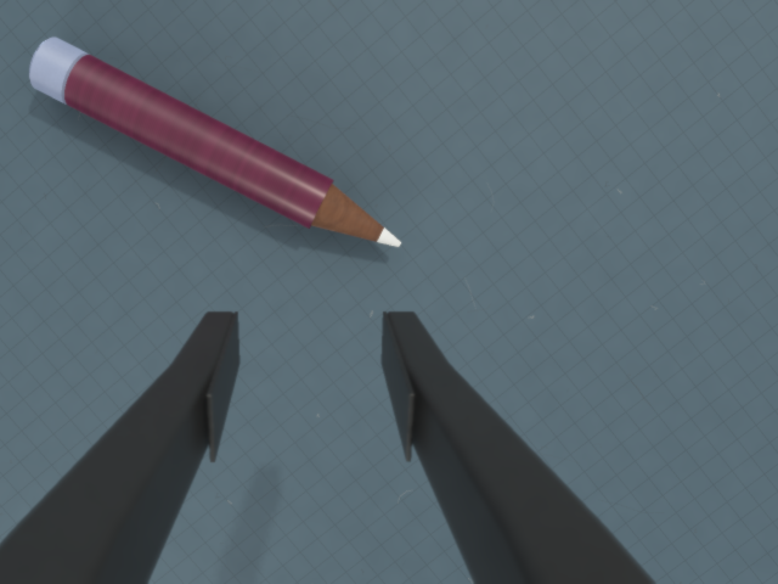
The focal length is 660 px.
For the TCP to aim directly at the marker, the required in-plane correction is 4 cm left and 3 cm up.
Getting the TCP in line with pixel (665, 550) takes 13 cm right and 11 cm down.
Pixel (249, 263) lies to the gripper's left.
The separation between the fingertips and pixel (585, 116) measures 14 cm.
